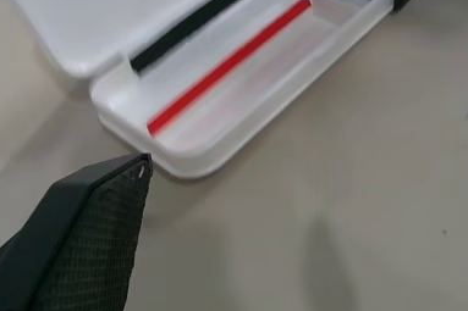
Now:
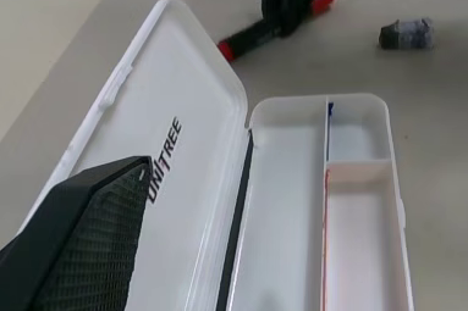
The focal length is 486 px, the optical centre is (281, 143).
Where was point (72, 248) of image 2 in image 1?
on the gripper
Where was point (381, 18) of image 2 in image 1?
out of view
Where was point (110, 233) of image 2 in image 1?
on the gripper
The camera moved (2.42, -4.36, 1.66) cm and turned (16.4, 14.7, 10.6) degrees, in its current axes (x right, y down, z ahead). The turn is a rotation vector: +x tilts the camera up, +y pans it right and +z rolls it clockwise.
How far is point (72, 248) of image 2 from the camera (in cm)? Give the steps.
Match in image 1: it moves with the camera, so can't triangulate
Estimated depth ≈ 6.6 cm
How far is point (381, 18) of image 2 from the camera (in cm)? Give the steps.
Match in image 1: out of view, so can't triangulate
Estimated depth ≈ 40.9 cm
